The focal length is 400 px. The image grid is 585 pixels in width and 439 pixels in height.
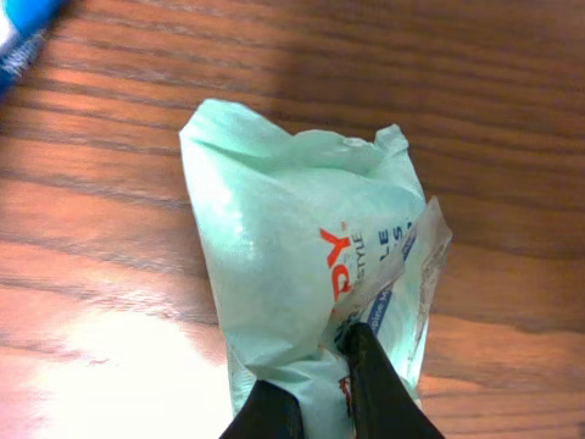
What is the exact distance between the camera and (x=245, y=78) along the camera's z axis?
0.386 feet

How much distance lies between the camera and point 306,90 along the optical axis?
0.119m

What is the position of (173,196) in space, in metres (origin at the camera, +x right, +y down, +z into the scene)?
(-0.035, -0.007, 0.118)

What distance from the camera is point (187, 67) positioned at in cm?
11.6

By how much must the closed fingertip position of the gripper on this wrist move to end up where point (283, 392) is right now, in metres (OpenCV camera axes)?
(-0.007, -0.006, -0.029)

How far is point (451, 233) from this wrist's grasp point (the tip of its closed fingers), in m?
0.062

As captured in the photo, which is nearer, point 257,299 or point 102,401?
point 257,299

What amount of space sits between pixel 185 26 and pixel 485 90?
0.310ft

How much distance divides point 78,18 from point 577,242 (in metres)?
0.171

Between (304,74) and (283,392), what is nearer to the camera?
(283,392)

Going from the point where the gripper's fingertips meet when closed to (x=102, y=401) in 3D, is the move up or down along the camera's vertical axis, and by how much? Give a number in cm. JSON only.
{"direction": "down", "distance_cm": 2.0}

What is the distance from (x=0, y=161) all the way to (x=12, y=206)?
0.042 ft

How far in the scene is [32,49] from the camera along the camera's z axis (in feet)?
0.370

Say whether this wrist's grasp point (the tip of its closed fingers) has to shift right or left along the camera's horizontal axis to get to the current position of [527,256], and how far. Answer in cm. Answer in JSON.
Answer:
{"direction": "right", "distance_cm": 7.3}

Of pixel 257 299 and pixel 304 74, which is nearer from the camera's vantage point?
pixel 257 299

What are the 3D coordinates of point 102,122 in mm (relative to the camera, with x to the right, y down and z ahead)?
(-54, -28, 115)

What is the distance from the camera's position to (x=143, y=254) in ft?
0.389

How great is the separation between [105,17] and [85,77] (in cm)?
1.8

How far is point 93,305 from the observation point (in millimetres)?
118

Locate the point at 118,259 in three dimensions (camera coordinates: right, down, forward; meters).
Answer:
(-0.050, 0.012, 0.118)

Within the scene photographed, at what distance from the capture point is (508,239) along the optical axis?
0.127 meters

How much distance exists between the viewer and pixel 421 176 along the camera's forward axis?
124 millimetres

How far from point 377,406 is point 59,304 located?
9.9 centimetres

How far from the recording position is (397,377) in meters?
0.068

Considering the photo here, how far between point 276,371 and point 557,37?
0.449 feet
